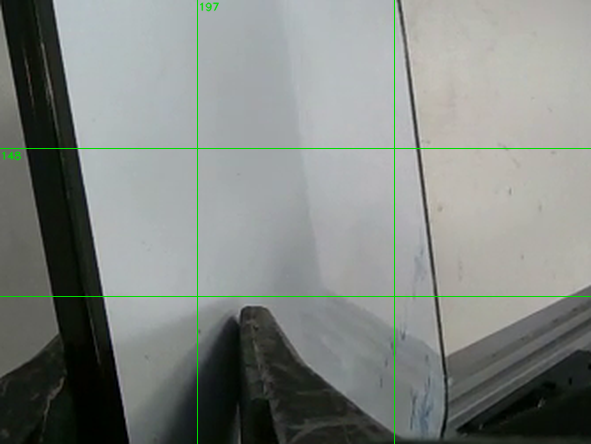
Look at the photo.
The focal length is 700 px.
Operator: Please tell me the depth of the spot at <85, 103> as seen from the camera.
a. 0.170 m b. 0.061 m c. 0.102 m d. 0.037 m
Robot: c.
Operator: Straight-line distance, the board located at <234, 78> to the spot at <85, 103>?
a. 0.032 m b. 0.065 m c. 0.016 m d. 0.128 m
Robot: b.
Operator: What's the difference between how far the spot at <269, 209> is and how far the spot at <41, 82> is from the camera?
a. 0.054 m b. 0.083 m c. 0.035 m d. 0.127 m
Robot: b.
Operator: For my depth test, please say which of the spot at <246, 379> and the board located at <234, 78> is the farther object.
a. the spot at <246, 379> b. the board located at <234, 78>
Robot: b.
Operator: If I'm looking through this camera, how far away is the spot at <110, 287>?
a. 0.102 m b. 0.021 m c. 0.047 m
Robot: a.
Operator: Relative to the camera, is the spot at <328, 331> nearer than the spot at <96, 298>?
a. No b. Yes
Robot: a.
